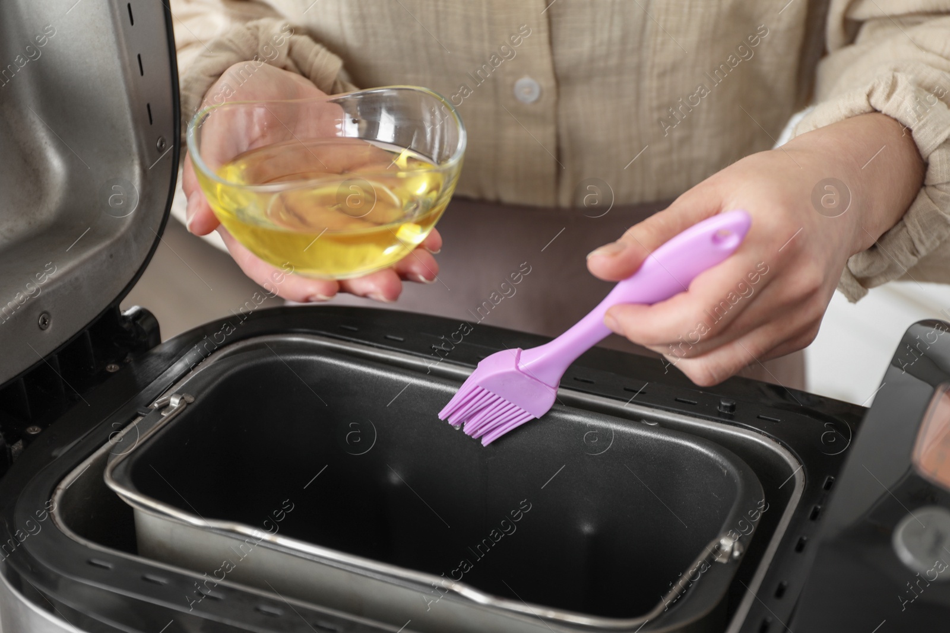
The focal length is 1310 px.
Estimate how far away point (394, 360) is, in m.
0.55
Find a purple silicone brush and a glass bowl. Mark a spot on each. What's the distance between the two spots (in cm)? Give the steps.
Purple silicone brush: pixel (544, 365), depth ≈ 50.6 cm
Glass bowl: pixel (330, 175), depth ≈ 53.9 cm
Offset in the image plane ≈ 11.6 cm
Depth offset = 53.9 - 50.6 = 3.3 cm
Total distance = sqrt(offset in the image plane^2 + depth offset^2) = sqrt(11.6^2 + 3.3^2) = 12.1 cm
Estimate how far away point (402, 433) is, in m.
0.54
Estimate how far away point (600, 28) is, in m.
0.63
